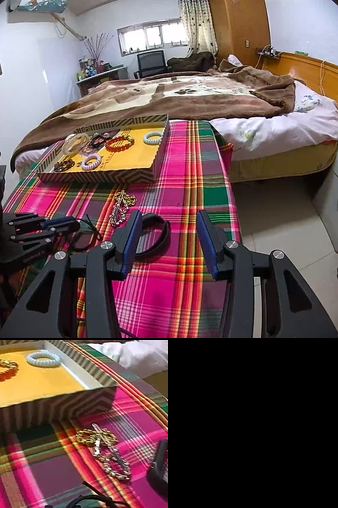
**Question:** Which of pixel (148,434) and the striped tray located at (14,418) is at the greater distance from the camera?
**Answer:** In terms of distance to the camera, between pixel (148,434) and the striped tray located at (14,418) the larger belongs to pixel (148,434).

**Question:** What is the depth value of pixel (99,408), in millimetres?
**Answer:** In this image, the depth of pixel (99,408) is roughly 224 mm.

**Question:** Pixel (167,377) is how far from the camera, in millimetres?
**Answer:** Pixel (167,377) lies at roughly 809 mm from the camera.

